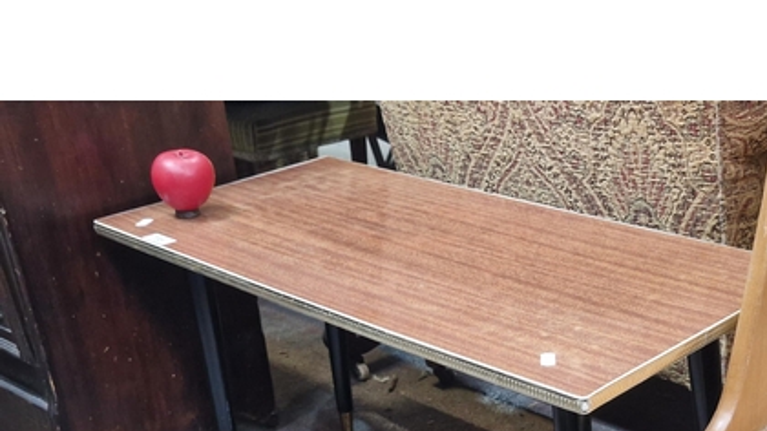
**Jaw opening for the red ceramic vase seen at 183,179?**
Approx. 0.3 ft

